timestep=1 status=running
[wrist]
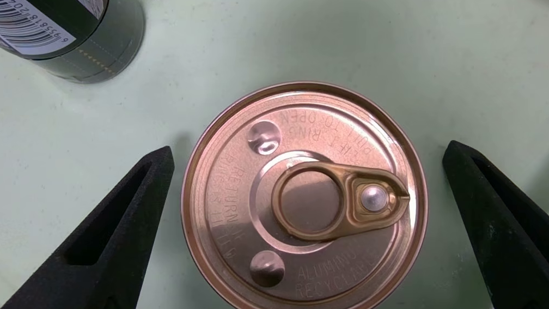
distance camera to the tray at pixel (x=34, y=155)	5.6 in.
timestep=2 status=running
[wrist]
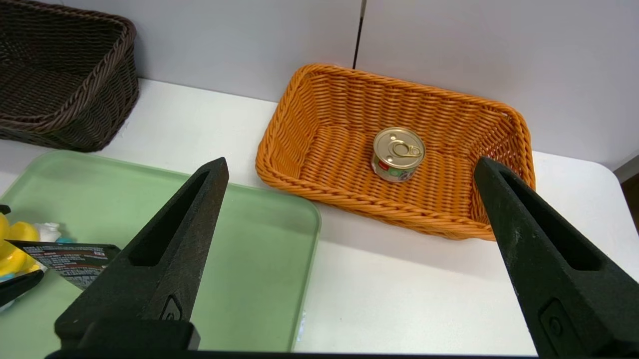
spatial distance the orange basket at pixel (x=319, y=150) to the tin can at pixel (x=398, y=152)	4.3 in.
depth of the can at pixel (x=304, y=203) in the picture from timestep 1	3.5 in.
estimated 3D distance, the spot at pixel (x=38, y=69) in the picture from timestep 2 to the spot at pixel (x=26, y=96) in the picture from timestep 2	2.5 in.
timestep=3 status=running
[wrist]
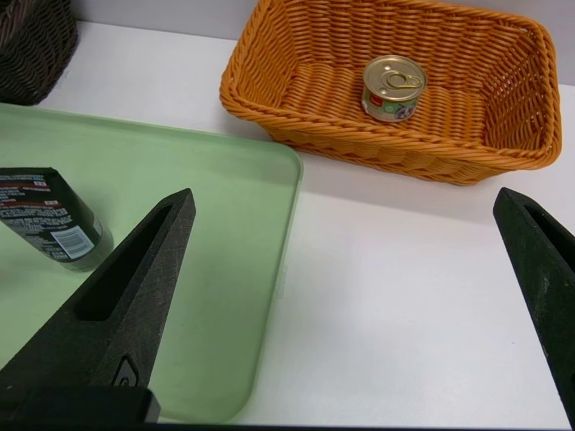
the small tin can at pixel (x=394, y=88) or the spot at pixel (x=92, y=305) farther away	The small tin can at pixel (x=394, y=88).
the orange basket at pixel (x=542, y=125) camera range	12.9 in.
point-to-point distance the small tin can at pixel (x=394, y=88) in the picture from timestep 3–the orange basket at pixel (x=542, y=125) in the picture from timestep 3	5.6 in.
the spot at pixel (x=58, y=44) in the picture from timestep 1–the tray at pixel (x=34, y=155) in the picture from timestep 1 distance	2.0 in.
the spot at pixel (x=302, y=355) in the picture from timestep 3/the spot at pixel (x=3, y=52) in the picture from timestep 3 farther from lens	The spot at pixel (x=3, y=52) in the picture from timestep 3.
